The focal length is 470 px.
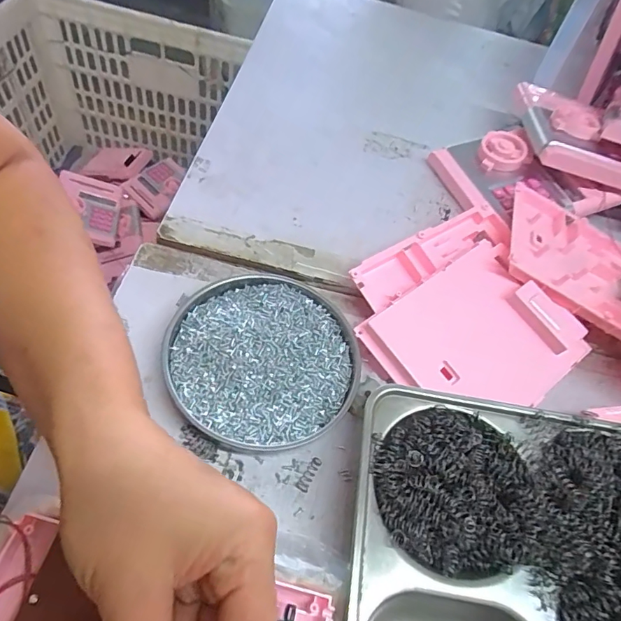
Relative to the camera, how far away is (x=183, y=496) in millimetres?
179

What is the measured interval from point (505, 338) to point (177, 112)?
45.80 inches

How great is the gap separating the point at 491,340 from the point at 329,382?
141mm

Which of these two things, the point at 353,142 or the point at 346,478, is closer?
the point at 346,478

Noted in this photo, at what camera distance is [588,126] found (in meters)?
0.475

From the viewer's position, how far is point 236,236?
15.99 inches

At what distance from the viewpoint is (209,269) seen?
0.392 metres

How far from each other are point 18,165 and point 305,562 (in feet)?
0.952

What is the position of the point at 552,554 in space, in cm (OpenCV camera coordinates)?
(12.9, 13.1, 25.2)

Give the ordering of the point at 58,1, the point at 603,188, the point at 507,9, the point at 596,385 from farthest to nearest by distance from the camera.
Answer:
the point at 507,9
the point at 58,1
the point at 603,188
the point at 596,385

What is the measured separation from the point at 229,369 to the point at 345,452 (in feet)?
0.327

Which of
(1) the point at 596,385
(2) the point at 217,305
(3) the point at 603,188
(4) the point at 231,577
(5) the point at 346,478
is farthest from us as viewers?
(3) the point at 603,188

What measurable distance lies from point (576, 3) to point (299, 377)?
1.760ft

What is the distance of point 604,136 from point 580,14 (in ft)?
0.611

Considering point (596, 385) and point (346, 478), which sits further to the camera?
point (596, 385)

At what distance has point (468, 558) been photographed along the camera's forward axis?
10.27 inches

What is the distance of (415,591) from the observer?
254mm

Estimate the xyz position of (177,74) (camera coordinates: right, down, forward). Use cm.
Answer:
(-33.3, -59.1, 117.5)

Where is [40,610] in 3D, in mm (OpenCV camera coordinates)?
(-125, 139, 218)

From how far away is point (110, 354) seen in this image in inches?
8.67

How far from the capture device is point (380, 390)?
30.7 centimetres

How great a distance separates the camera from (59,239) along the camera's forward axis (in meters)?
0.271
